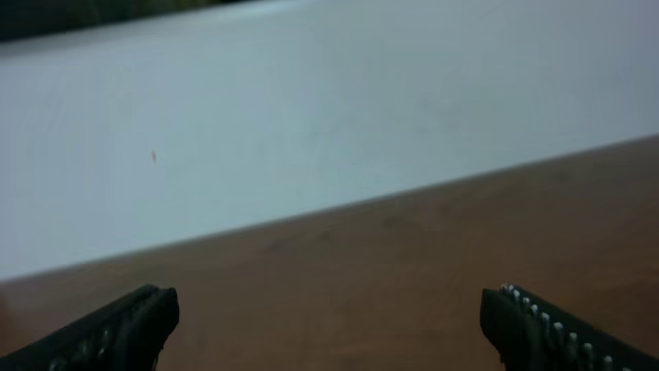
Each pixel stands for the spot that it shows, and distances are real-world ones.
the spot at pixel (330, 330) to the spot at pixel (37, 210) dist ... 54.9 cm
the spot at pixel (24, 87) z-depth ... 50.3 cm
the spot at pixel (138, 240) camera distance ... 60.6 cm
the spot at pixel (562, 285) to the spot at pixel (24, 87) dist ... 78.0 cm
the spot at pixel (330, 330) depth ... 36.3 cm
